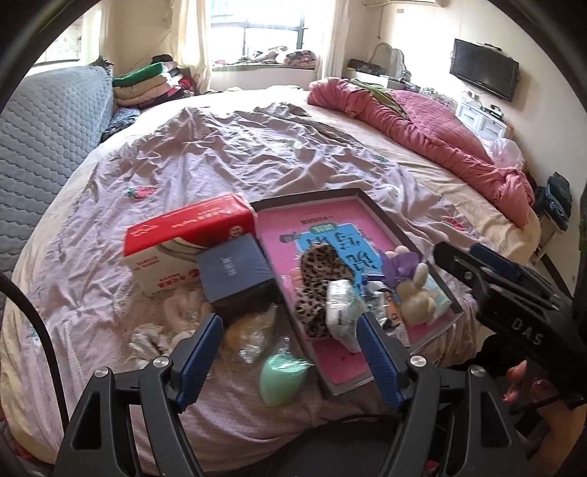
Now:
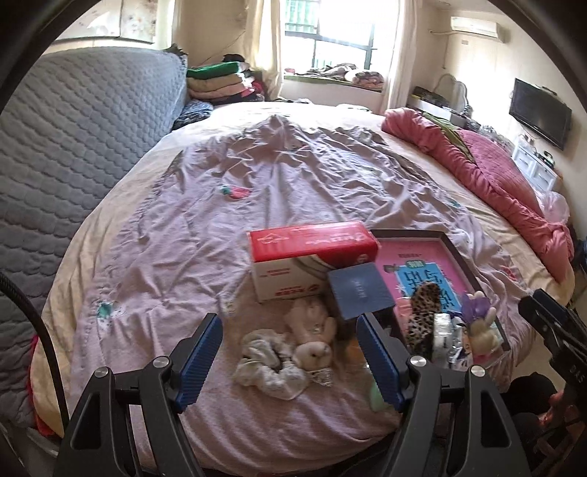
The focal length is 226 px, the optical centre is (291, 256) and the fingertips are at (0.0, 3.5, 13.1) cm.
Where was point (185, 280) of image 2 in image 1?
[91, 288]
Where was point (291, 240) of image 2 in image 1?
[160, 227]
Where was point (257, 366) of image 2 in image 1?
[136, 361]
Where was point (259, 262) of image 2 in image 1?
[128, 255]
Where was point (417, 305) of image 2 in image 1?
[306, 275]
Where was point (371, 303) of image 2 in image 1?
[242, 279]
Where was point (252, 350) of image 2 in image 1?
[131, 345]
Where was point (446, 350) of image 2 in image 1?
[344, 327]
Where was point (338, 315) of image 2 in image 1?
[207, 298]
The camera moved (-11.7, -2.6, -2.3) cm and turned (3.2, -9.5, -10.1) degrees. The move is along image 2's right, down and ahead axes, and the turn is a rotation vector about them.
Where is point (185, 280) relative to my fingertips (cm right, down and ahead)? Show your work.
Match in image 1: (91, 288)
Lens distortion: too large to triangulate
Depth: about 32.7 cm
Right of the camera: about -16.7 cm
Down from the camera: about 3.8 cm
From the fingertips = (right, down, depth) - fingertips = (-16.7, 3.8, 32.7) - (0.0, 3.5, 13.1) = (-16.7, 0.3, 19.6) cm
Would the fingertips close on that exact spot? no
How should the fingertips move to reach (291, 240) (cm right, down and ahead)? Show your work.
Match in image 1: (160, 227)
Lens distortion: too large to triangulate
Depth: about 30.0 cm
Right of the camera = (x - centre x) * depth / focal length = (291 - 291) * 30.0 / 226 = 0.0 cm
Down from the camera = (y - centre y) * depth / focal length = (240 - 256) * 30.0 / 226 = -2.1 cm
From the fingertips = (right, down, depth) - fingertips = (0.0, -2.1, 30.0) - (0.0, 3.5, 13.1) = (0.0, -5.6, 16.9) cm
Would the fingertips close on that exact spot? no
